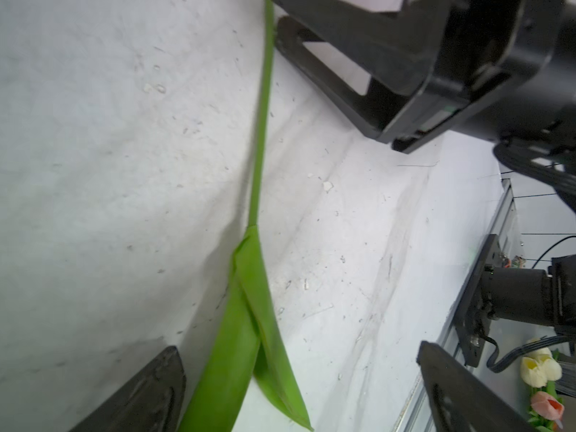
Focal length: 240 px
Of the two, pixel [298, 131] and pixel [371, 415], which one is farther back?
Pixel [371, 415]
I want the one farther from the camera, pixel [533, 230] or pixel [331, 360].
Pixel [533, 230]
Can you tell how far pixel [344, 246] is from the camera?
0.163 meters
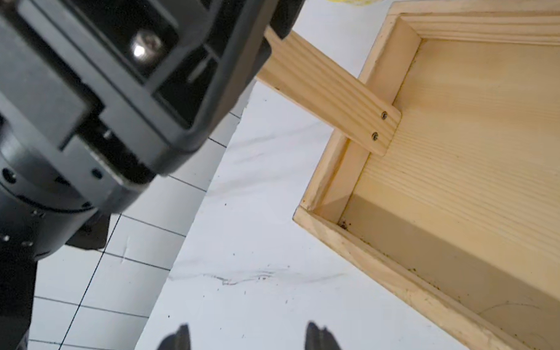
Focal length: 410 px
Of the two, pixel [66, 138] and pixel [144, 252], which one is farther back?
Pixel [144, 252]
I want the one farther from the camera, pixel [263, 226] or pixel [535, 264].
Pixel [263, 226]
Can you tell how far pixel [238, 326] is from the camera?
0.515 meters
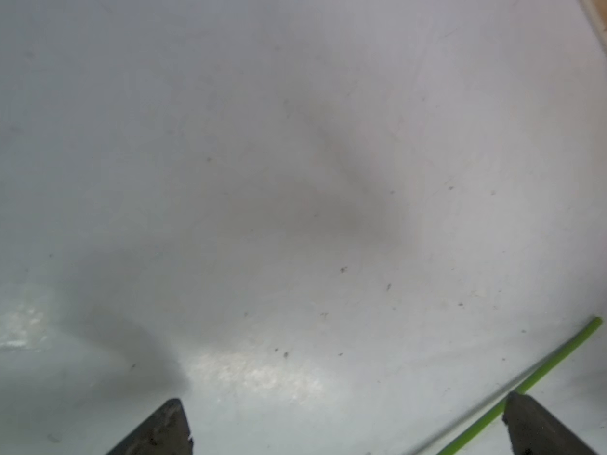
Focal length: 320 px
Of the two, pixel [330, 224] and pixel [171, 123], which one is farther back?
Pixel [330, 224]
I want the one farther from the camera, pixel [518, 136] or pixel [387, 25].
Pixel [518, 136]
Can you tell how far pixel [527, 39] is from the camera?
0.145 meters
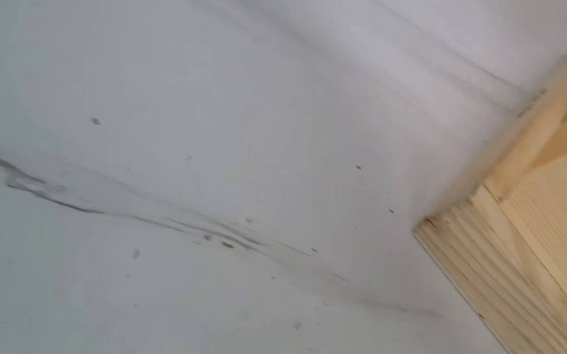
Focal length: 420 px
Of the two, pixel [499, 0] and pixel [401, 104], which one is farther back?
Pixel [499, 0]
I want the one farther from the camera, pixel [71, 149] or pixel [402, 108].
Pixel [402, 108]
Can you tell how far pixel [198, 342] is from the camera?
0.184 meters
